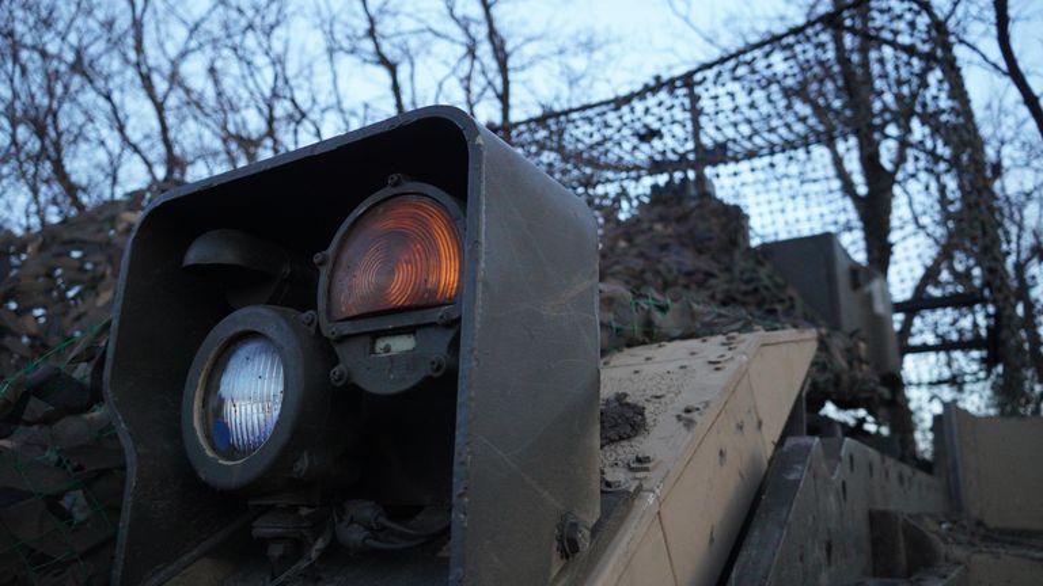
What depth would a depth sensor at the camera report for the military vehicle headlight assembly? 85.3 cm
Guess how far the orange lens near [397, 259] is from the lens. 80.8 cm
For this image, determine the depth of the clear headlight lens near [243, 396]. 86.3 cm
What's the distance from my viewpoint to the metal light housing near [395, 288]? 79.9 cm
